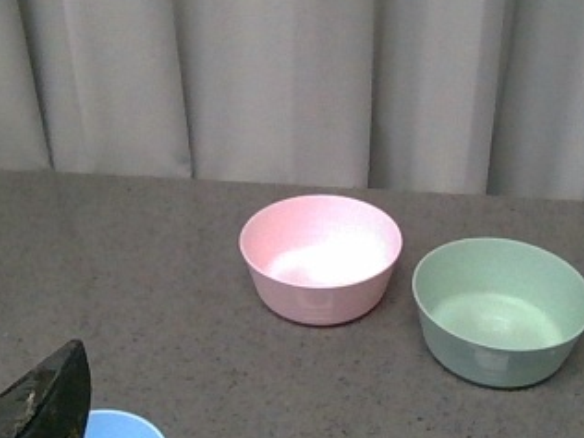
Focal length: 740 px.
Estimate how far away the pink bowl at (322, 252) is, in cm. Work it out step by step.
True size ≈ 11.2 cm
Edge pixels: (246, 259), (396, 259)
Apparent size = 396 − 246 = 150 px
Distance = focal length × true size / apparent size = 740 × 11.2 / 150 = 55.3 cm
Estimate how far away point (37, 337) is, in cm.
51.9
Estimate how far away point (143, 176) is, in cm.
71.9
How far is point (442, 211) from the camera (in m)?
0.666
